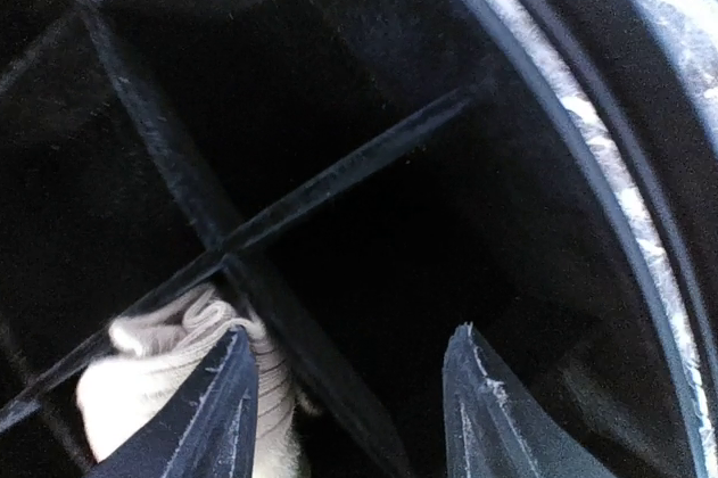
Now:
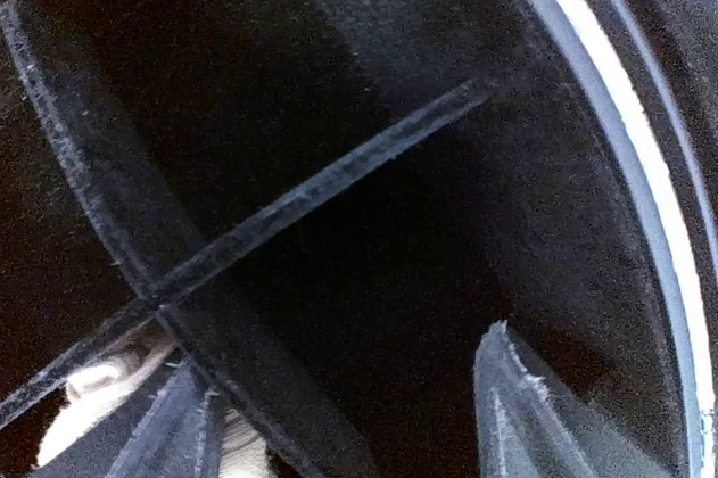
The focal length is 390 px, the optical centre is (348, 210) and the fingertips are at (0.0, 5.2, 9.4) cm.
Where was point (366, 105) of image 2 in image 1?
[383, 116]
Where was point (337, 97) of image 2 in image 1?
[359, 112]
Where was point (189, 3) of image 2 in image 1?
[236, 40]
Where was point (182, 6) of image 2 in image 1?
[231, 41]
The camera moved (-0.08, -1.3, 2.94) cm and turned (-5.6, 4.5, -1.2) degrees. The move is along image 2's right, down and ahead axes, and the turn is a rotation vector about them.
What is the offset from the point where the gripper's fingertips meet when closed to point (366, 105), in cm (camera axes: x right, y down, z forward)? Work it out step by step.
Match in image 1: (383, 116)
Lens distortion: too large to triangulate
Depth ≈ 13.3 cm
Right of the camera = (x - centre x) · depth / focal length = (366 - 348) · 13.3 / 390 = 0.6 cm
Down from the camera = (y - centre y) · depth / focal length = (105 - 210) · 13.3 / 390 = -3.6 cm
Offset = (right, down, depth) - fingertips = (0.6, -3.6, 13.3) - (0.0, 5.2, 9.4) = (0.6, -8.8, 3.9) cm
Between the fingers? no
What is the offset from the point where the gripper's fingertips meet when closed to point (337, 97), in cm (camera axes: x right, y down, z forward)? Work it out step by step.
Match in image 1: (359, 112)
Lens distortion: too large to triangulate
Depth ≈ 13.3 cm
Right of the camera = (x - centre x) · depth / focal length = (337 - 348) · 13.3 / 390 = -0.4 cm
Down from the camera = (y - centre y) · depth / focal length = (97 - 210) · 13.3 / 390 = -3.9 cm
Offset = (right, down, depth) - fingertips = (-0.4, -3.9, 13.3) - (0.0, 5.2, 9.4) = (-0.4, -9.1, 3.9) cm
Between the fingers? no
